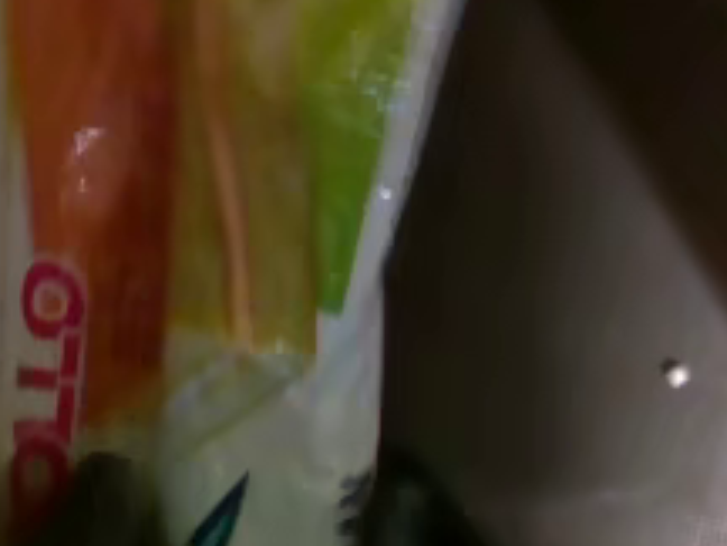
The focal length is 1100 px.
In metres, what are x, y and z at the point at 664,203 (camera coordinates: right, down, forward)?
(0.025, -0.006, 0.096)

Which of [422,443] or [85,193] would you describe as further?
[422,443]

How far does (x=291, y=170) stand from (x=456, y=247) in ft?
0.076

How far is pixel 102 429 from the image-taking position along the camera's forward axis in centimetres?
8.2

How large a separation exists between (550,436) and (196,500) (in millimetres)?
33

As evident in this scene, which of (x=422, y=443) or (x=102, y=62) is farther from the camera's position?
(x=422, y=443)

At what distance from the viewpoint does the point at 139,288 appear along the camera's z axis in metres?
0.081

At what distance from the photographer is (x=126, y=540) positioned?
86mm

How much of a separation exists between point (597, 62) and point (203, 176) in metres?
0.036

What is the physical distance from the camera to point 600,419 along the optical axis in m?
0.100

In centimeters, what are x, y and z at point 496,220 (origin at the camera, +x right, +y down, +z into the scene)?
(1.1, -0.5, 9.6)

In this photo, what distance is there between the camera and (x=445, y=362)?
0.323 ft

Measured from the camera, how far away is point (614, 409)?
100 millimetres

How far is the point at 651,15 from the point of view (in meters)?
0.093

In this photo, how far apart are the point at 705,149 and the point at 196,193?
0.044 m

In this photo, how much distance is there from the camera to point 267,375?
8.1 centimetres

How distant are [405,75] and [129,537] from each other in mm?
42

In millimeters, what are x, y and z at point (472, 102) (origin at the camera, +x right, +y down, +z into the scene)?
(9, -15, 94)

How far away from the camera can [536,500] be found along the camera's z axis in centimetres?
10.1

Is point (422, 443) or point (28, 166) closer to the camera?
point (28, 166)

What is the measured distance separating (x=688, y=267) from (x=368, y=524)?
35 millimetres
